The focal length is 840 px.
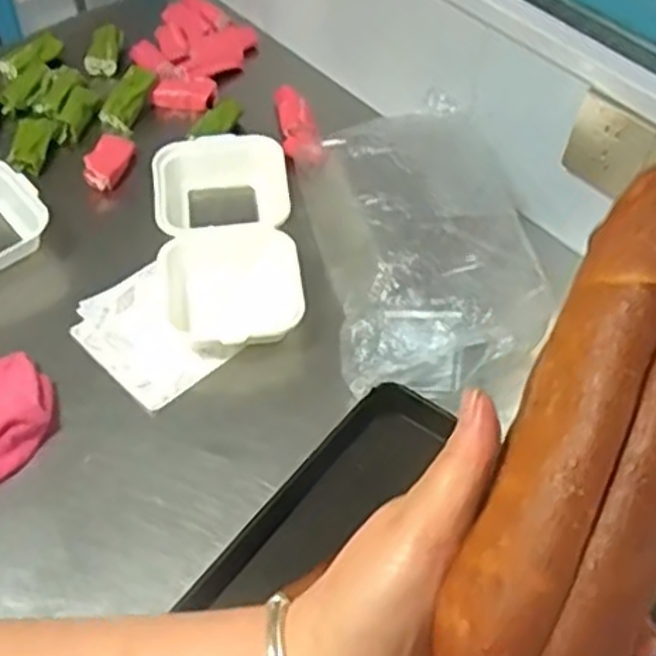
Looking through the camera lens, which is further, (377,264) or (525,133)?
(525,133)

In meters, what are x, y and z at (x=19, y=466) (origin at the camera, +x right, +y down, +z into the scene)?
(-0.290, 0.129, 0.773)

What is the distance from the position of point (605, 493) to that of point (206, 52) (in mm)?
944

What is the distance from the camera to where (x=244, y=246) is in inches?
34.39

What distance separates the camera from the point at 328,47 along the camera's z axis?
43.17 inches

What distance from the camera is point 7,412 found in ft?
2.484

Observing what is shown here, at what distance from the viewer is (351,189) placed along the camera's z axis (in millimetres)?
865

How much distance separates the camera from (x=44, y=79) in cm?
103.5

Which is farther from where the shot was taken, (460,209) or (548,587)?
(460,209)

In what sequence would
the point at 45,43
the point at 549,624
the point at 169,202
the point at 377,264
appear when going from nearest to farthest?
the point at 549,624
the point at 377,264
the point at 169,202
the point at 45,43

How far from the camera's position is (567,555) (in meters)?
0.268

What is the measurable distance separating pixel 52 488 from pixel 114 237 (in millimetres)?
310

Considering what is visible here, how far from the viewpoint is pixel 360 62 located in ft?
3.527

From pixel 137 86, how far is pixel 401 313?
457mm

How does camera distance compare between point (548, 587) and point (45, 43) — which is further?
point (45, 43)

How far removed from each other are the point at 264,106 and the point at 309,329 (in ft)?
1.187

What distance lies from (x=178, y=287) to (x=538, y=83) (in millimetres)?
443

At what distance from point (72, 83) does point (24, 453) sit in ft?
1.612

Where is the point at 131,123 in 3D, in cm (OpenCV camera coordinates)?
(-23.5, -24.3, 102.5)

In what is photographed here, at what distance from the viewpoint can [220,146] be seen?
3.256 feet

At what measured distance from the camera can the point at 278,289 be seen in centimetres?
83.8

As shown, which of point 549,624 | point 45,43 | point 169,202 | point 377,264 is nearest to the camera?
point 549,624

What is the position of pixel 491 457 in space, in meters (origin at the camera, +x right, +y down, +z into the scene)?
(0.058, 0.046, 0.299)
